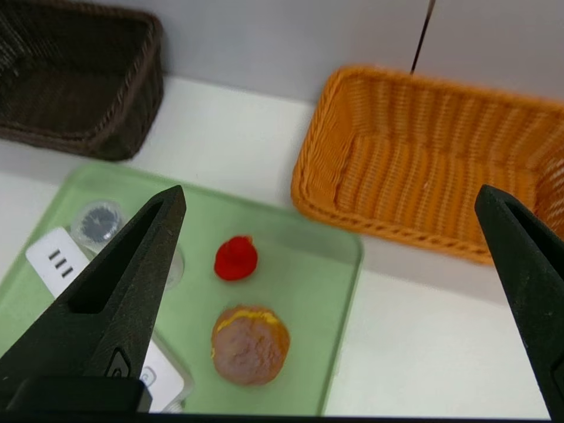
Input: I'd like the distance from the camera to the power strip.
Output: The estimated depth of the power strip from the camera is 41.2 centimetres.
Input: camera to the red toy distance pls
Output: From the lens, the red toy is about 40.1 centimetres away.
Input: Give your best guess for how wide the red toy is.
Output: A grasp on the red toy requires a jaw opening of about 4.4 centimetres.
